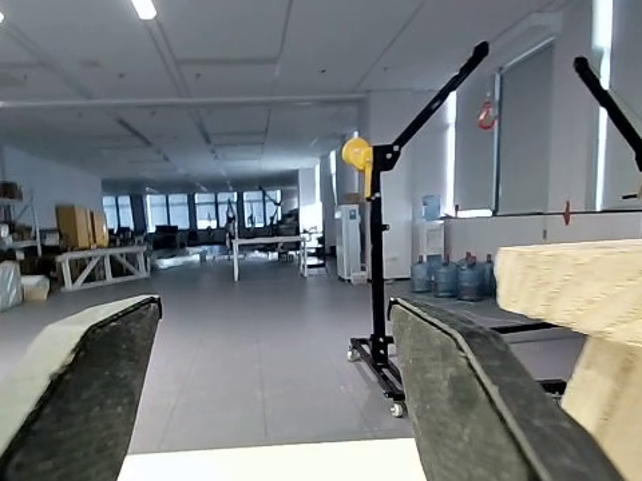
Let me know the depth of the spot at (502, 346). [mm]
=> 71
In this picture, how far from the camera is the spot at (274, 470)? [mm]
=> 394
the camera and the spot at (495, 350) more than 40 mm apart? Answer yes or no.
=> yes
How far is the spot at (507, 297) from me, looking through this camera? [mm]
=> 180
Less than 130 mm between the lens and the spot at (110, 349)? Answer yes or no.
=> yes
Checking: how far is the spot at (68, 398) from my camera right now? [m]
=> 0.057
